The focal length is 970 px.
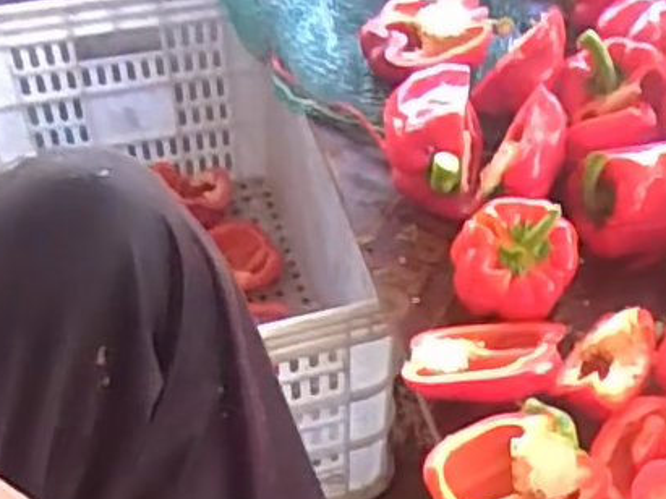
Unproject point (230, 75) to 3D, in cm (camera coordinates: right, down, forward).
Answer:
(-11.9, -20.8, 118.0)

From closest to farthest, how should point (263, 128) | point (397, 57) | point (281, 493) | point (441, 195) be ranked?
point (281, 493) → point (441, 195) → point (397, 57) → point (263, 128)

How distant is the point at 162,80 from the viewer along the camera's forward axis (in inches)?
44.89

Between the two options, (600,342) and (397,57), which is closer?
(600,342)

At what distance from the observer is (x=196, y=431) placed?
1.509 ft

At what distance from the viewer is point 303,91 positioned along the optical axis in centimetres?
77.7

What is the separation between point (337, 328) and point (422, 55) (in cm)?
22.9

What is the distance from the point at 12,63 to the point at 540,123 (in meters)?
0.637

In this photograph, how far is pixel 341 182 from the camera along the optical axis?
74.3 centimetres

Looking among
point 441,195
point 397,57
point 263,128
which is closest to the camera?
point 441,195

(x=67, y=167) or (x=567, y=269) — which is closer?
(x=67, y=167)

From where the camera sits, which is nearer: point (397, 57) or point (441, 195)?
point (441, 195)

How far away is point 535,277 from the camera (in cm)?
61.5

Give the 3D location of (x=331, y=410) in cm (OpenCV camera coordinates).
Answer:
(0.0, 13.9, 84.4)

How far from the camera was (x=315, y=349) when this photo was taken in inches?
30.17

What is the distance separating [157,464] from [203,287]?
81 millimetres

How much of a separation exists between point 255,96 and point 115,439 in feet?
2.638

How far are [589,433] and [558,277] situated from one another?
4.01 inches

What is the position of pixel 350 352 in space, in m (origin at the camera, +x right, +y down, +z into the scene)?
(0.016, 0.083, 0.788)

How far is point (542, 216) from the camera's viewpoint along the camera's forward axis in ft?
2.056

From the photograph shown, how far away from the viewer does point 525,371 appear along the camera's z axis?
0.579 m

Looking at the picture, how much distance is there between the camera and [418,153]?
2.250 ft

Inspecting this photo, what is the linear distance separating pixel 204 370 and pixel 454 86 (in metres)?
0.310
